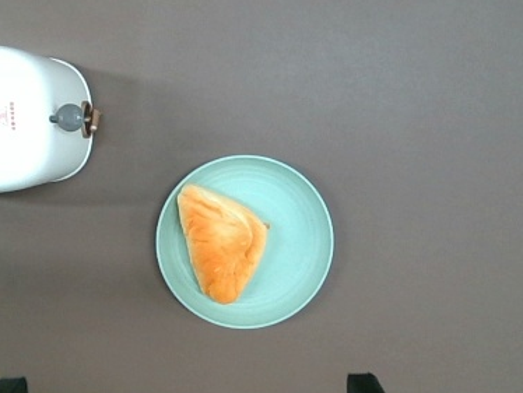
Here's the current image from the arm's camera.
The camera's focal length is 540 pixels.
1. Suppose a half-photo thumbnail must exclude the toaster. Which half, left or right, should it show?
right
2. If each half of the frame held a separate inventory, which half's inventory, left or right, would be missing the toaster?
right
